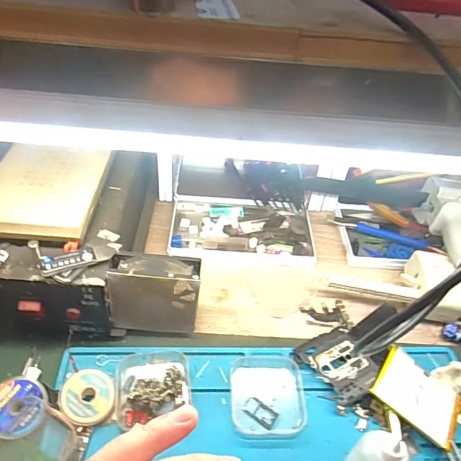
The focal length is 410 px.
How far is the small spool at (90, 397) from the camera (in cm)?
34.2
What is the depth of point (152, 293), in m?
0.369
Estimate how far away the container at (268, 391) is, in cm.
36.1
